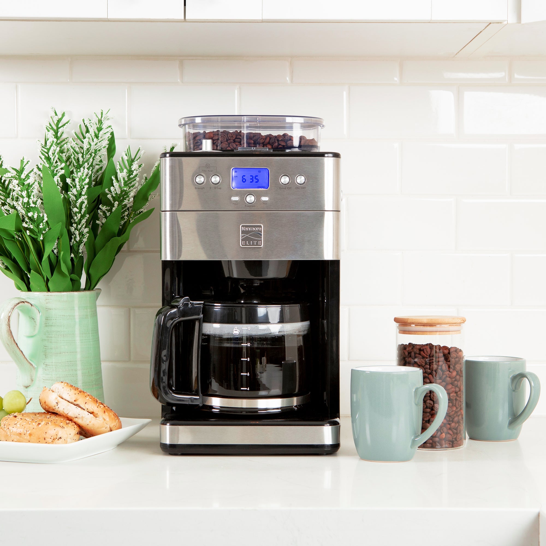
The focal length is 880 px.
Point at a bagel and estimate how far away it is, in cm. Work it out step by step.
Position in the image: (79, 409)
Edges: (42, 389), (120, 428)
Size in pixels = √((120 − 42)² + (428 − 389)²) = 87 px
Actual size ≈ 10.6 cm
Distance = focal length × actual size / size in pixels = 880 × 10.6 / 87 = 107.2 cm
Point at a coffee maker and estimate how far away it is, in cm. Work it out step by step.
Position in the image: (249, 287)
Edges: (246, 451), (251, 115)
Size in pixels = √((251 − 246)² + (451 − 115)²) = 336 px
Actual size ≈ 40.9 cm
Distance = focal length × actual size / size in pixels = 880 × 40.9 / 336 = 107.1 cm
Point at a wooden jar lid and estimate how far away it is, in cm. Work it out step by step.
Position in the image: (429, 320)
Edges: (394, 320), (465, 320)
Size in pixels = 465 − 394 = 71 px
Actual size ≈ 9.0 cm
Distance = focal length × actual size / size in pixels = 880 × 9.0 / 71 = 111.5 cm
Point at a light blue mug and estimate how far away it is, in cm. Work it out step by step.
Position in the image: (391, 411)
Edges: (387, 460), (393, 365)
Size in pixels = √((393 − 387)² + (460 − 365)²) = 95 px
Actual size ≈ 11.3 cm
Distance = focal length × actual size / size in pixels = 880 × 11.3 / 95 = 104.7 cm
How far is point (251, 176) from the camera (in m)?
1.059
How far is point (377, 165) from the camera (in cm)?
133.4
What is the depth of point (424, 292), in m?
1.340
